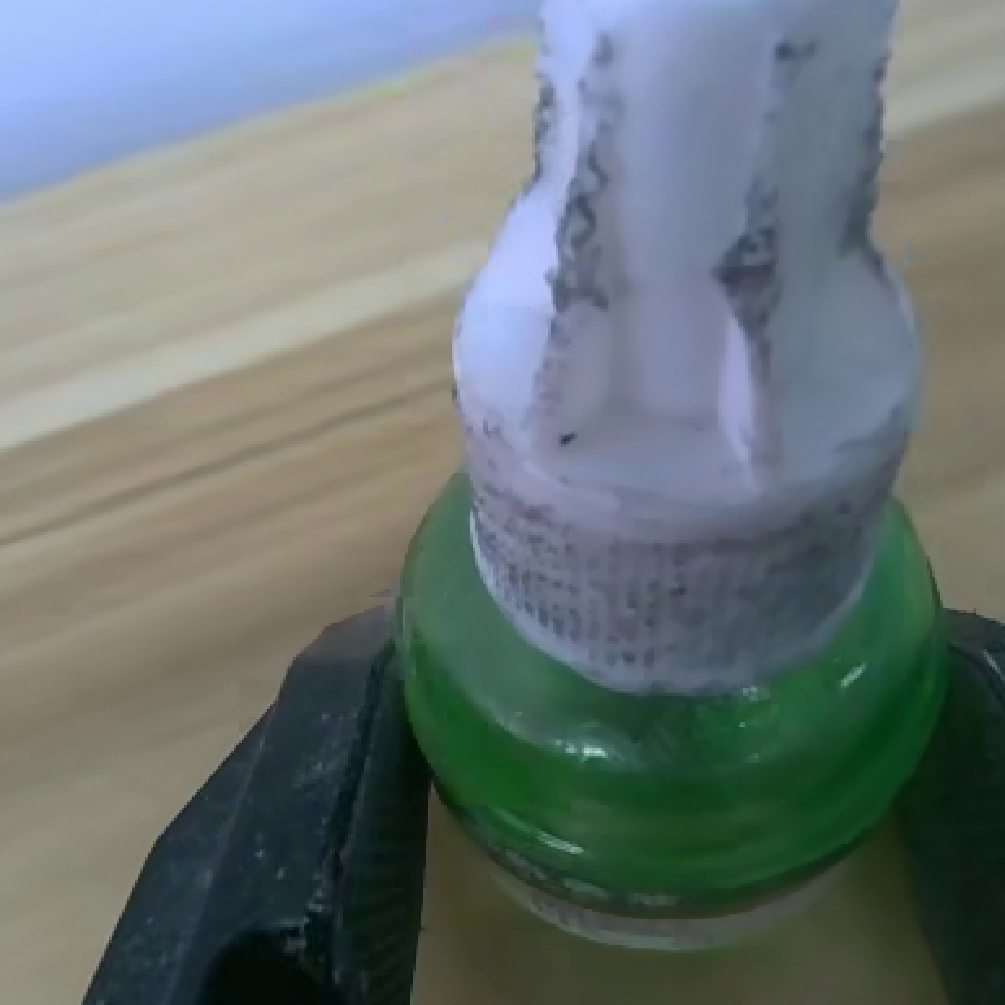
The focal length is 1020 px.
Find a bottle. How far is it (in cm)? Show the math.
Position in the image: (671, 647)
Edges: (466, 440), (905, 440)
Size in pixels = 905 − 466 = 439 px
Real size ≈ 2.4 cm
Distance from the camera = focal length × real size ÷ size in pixels = 1020 × 2.4 ÷ 439 = 5.6 cm
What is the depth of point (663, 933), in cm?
7.4
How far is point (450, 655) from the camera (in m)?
0.07
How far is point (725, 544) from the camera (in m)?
0.05
